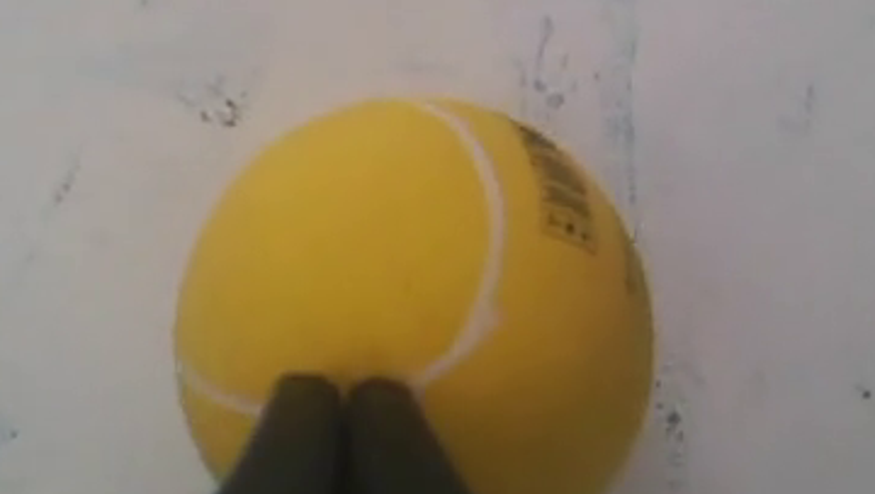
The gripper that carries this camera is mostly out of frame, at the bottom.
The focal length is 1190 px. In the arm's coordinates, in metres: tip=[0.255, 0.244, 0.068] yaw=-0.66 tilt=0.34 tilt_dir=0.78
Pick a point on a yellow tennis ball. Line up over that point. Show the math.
Yellow tennis ball: at (409, 278)
Spot straight below the gripper: (315, 363)
Error right in the picture ≈ 0.009 m
Error up in the picture ≈ 0.018 m
Picture right, in the arm's axes = (cos(yaw), sin(yaw)) = (cos(-0.66), sin(-0.66)) = (0.790, -0.613)
Picture up, in the arm's axes = (-sin(yaw), cos(yaw)) = (0.613, 0.790)
Move = error right × picture right + error up × picture up = 0.009 × (0.790, -0.613) + 0.018 × (0.613, 0.790) = (0.018, 0.009) m
Target = tip + move = (0.255, 0.244) + (0.018, 0.009) = (0.273, 0.253) m
Length of the move = √(0.018² + 0.009²) = 0.02012 m
Lined up before the move (within 0.02 m)? 0.02012 ≥ 0.02, so no
